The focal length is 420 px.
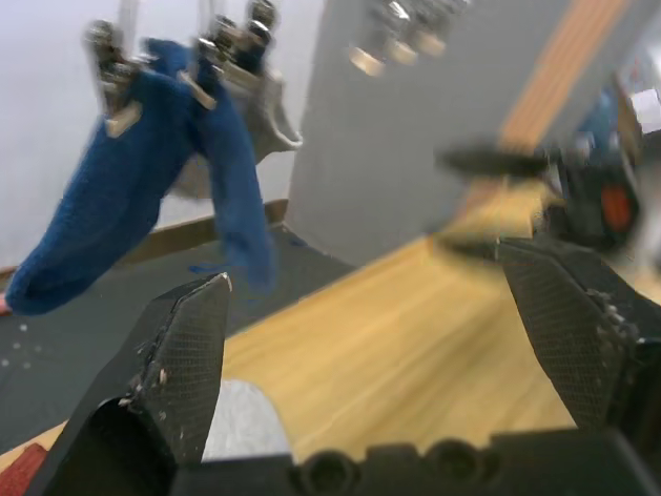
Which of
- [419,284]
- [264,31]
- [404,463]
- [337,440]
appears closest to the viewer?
[404,463]

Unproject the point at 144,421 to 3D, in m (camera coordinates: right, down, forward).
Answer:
(-0.028, 0.026, 0.062)

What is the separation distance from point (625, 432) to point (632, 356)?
0.01 m

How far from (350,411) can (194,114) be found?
0.728 feet

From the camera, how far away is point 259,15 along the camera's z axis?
0.20 m

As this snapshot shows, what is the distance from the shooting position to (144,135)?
7.83 inches

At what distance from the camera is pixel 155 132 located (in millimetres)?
201

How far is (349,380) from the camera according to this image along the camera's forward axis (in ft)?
1.03

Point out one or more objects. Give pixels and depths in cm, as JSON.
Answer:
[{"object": "hanging blue socks", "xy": [101, 238], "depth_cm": 22.2}]

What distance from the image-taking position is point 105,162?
0.20m

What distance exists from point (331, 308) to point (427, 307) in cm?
9.4

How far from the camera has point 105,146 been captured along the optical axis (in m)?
0.19

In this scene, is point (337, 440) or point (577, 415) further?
point (337, 440)

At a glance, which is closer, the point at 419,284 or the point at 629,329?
the point at 629,329

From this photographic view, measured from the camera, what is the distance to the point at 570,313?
0.07 meters

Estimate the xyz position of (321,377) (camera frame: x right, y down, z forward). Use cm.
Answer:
(-0.7, 9.7, 31.0)

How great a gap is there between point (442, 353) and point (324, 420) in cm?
12.5

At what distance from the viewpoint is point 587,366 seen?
71 millimetres
